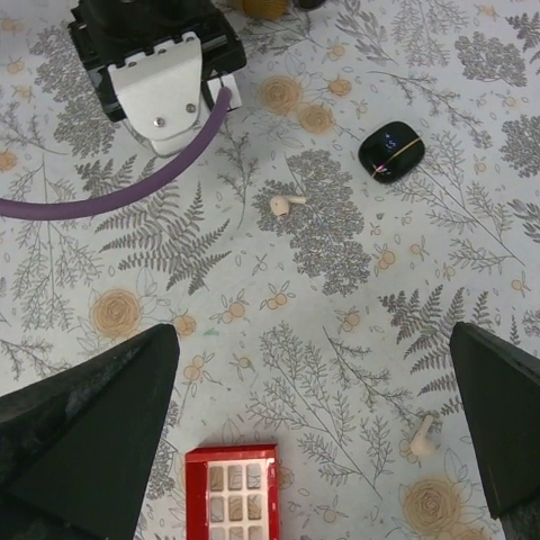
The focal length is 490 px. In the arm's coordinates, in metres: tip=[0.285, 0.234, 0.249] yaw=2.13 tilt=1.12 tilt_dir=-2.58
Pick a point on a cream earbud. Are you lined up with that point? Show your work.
Cream earbud: pixel (280, 201)
Going straight down, the gripper lands at: (315, 374)
Error right in the picture: about -0.029 m
Error up in the picture: about 0.138 m
Picture right, in the arm's axes = (cos(yaw), sin(yaw)) = (cos(2.13), sin(2.13)) = (-0.531, 0.848)
Picture up, in the arm's axes = (-sin(yaw), cos(yaw)) = (-0.848, -0.531)
Move = error right * picture right + error up * picture up = -0.029 * (-0.531, 0.848) + 0.138 * (-0.848, -0.531) = (-0.102, -0.098) m
New position = tip + move = (0.285, 0.234) + (-0.102, -0.098) = (0.183, 0.136) m
Distance to move = sqrt((-0.102)^2 + (-0.098)^2) = 0.141 m
Lined up (within 0.02 m)? 0.141 >= 0.02, so no
